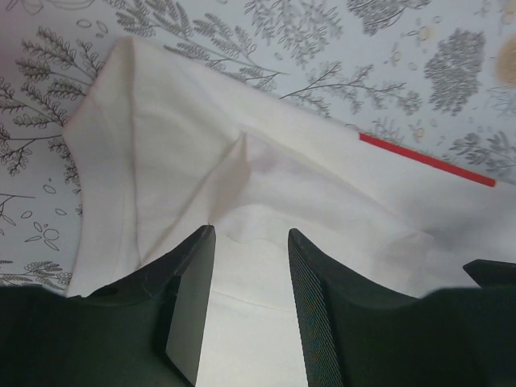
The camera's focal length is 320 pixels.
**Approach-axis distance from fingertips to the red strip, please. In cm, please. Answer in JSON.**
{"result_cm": 10.4}

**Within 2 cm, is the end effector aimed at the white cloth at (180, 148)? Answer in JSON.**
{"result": false}

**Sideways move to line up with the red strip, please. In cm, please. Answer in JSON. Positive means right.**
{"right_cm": 9.5}

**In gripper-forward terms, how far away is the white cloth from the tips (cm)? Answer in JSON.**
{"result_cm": 6.9}

